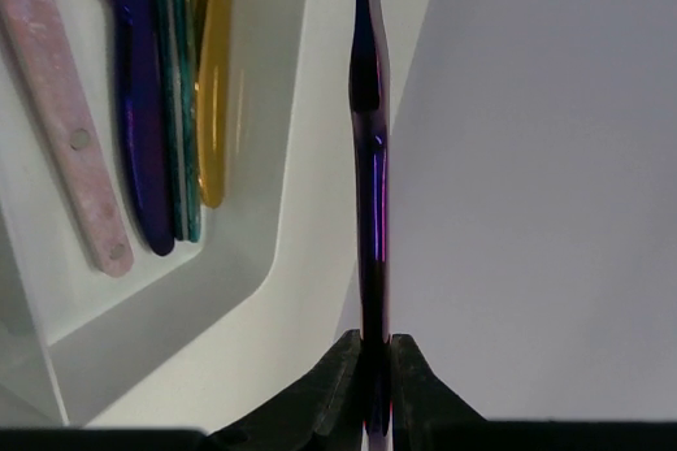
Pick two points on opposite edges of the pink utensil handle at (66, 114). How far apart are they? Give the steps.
Actual span ≈ 1.3 cm
Edge pixels: (43, 123), (87, 107)
Apparent span = sqrt((87 - 43)^2 + (123 - 107)^2) = 47 px
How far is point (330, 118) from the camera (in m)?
0.291
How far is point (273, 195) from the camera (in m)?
0.207
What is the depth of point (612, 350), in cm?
42.4
